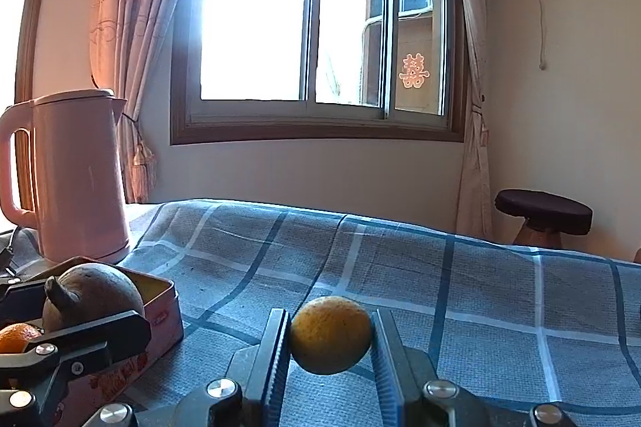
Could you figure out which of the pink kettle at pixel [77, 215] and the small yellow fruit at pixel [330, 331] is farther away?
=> pink kettle
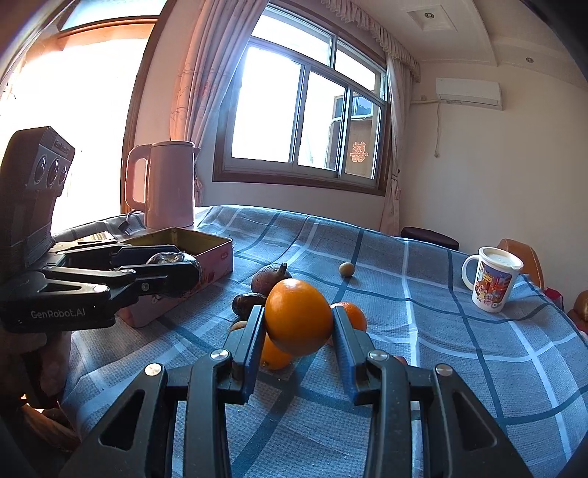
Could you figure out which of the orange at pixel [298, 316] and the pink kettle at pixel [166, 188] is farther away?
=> pink kettle
